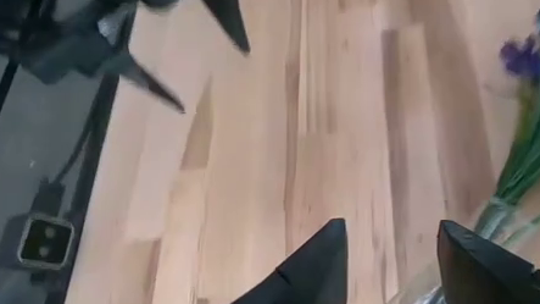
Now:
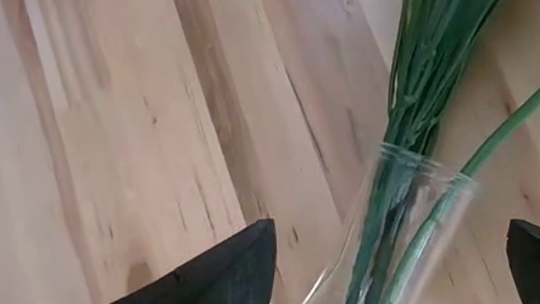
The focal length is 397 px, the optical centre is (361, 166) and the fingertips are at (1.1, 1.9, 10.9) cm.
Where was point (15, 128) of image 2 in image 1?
[270, 135]
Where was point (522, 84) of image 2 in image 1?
out of view
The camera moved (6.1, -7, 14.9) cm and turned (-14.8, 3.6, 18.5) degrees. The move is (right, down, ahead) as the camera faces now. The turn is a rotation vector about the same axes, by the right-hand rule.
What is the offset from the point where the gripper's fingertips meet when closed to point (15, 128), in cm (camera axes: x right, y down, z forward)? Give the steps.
Same point in image 1: (270, 135)
Lens distortion: small
Corrected for the turn = (270, 135) rotated by (14.8, -3.6, -18.5) degrees = (216, 65)
Shift in x = 216 - 15 = 201 px
Pixels from centre = 216 - 361 = -145 px
Depth = (focal length × move right - pixels from centre × move ahead) / shift = (397 × 6.1 - (-145) × 14.9) / 201 = (2421.7 - (-2160.5)) / 201 = 4582.2 / 201 = 22.8 cm
Right of the camera ≈ -20.2 cm
Down from the camera ≈ -2.2 cm
From the fingertips = (right, down, depth) - fingertips = (-20.2, -2.2, 22.8) - (1.1, 1.9, 10.9) = (-21.3, -4.1, 11.9) cm
Would the fingertips close on that exact spot? no
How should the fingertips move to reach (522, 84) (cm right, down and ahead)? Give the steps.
Same point in image 1: out of view, so can't triangulate
Depth by eye ≈ 16.3 cm
Right of the camera = (x - centre x) × depth / focal length = (522 - 361) × 16.3 / 397 = 6.6 cm
Down from the camera = (y - centre y) × depth / focal length = (84 - 166) × 16.3 / 397 = -3.4 cm
From the fingertips = (right, down, depth) - fingertips = (6.6, -3.4, 16.3) - (1.1, 1.9, 10.9) = (5.5, -5.3, 5.4) cm
Would the fingertips close on that exact spot? no
